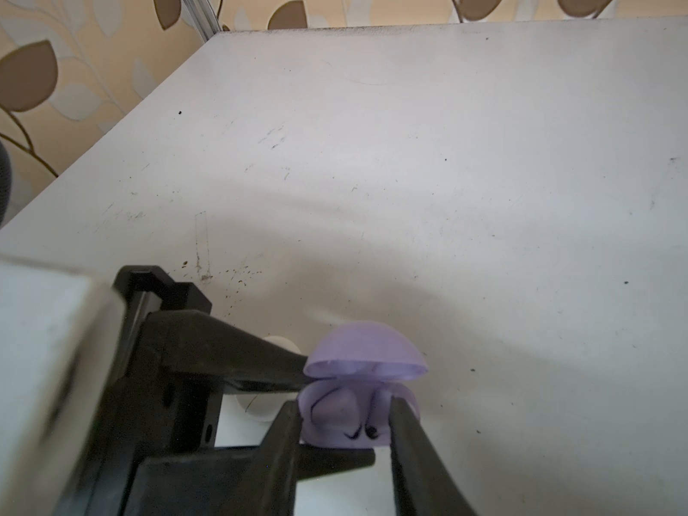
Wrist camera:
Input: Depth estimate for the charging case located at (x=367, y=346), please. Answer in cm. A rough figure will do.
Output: Maybe 11 cm.
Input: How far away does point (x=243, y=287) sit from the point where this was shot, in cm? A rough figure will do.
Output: Its depth is about 25 cm.
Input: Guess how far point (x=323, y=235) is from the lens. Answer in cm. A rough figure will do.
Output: Depth: 26 cm.
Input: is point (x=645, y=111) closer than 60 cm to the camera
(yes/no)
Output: Yes.
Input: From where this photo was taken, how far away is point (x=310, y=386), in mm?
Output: Approximately 110 mm.
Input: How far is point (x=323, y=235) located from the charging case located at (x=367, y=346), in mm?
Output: About 166 mm.
